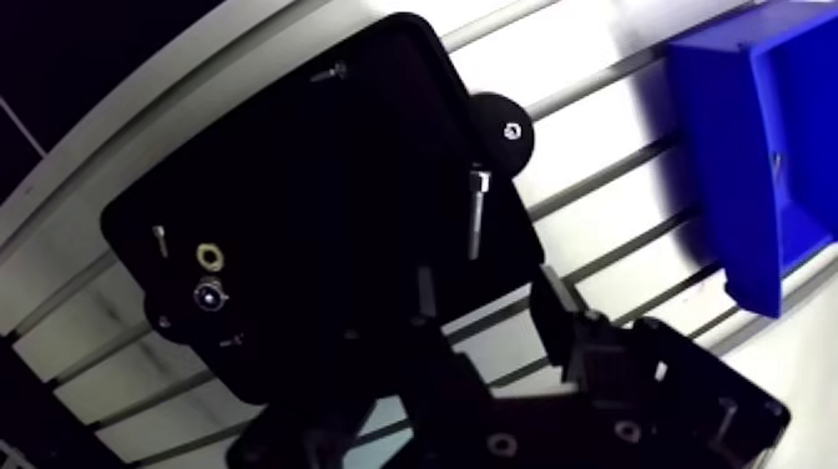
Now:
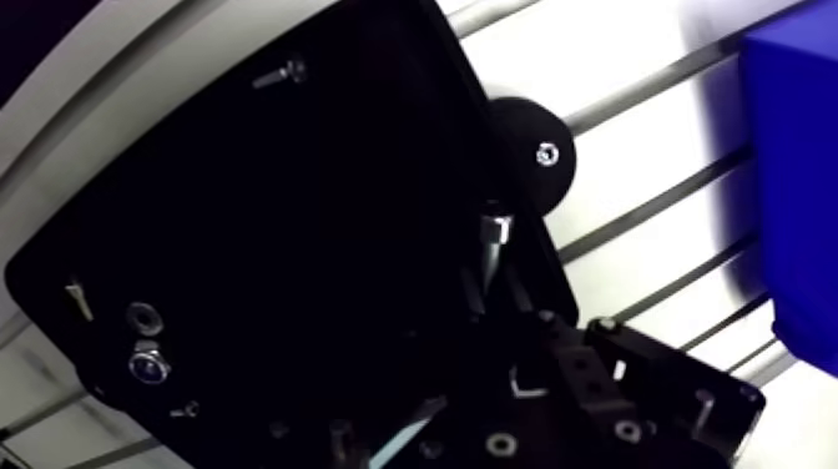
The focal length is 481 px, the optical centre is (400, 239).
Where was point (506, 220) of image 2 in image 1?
[487, 174]
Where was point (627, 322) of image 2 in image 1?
[592, 276]
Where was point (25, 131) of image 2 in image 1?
[131, 108]
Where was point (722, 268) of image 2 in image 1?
[671, 235]
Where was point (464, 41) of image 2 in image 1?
[452, 55]
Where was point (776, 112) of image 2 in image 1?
[694, 99]
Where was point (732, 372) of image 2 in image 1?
[698, 336]
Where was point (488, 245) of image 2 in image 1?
[474, 193]
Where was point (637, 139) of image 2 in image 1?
[584, 124]
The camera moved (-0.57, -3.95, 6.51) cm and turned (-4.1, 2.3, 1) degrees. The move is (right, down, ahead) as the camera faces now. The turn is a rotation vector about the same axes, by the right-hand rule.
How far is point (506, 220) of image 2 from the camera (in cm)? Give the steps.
Same point in image 1: (487, 174)
Lens distortion: small
With the camera's turn undone = (487, 174) rotated by (4.1, -2.3, -1) degrees = (467, 138)
Parallax in y = 138 - 220 = -82 px
Pixels from centre = 138 - 239 = -101 px
Depth = (focal length · move down - pixels from centre · move ahead) / parallax = (481 · (-3.95) - (-101) · 6.51) / (-82) = (-1899.95 - (-657.51)) / (-82) = -1242.44 / (-82) = 15.2 cm
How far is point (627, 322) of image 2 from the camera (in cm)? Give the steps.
Same point in image 1: (592, 276)
Lens distortion: too large to triangulate
Depth ≈ 21.0 cm
